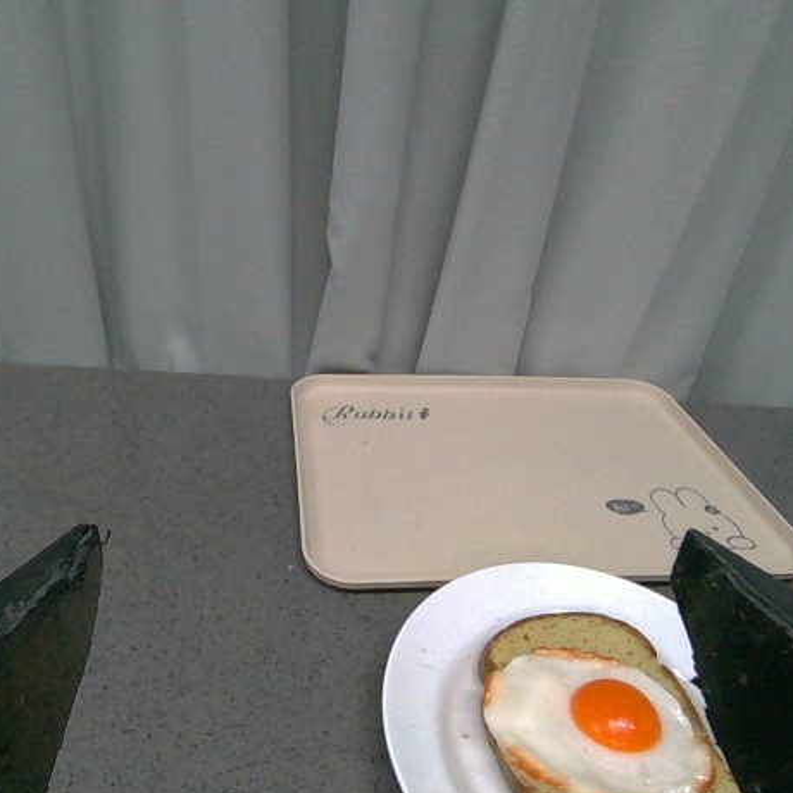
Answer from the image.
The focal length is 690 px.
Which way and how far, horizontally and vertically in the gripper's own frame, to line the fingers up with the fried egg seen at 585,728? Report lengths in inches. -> In the gripper's frame, pointing the fingers straight at the fried egg seen at 585,728 calls for a shift of 4.7 inches to the right and 8.9 inches down.
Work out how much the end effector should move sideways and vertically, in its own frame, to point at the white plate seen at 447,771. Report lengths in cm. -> It's 5.4 centimetres to the right and 25.3 centimetres down in the gripper's frame.
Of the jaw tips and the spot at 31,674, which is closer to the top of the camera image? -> The jaw tips are closer to the top edge than the spot at 31,674.
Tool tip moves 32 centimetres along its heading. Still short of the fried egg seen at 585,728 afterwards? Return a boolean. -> False
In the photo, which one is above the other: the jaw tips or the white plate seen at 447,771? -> The jaw tips appear above the white plate seen at 447,771 in the photo.
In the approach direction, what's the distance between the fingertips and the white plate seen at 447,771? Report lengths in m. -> Close to 0.130 metres.
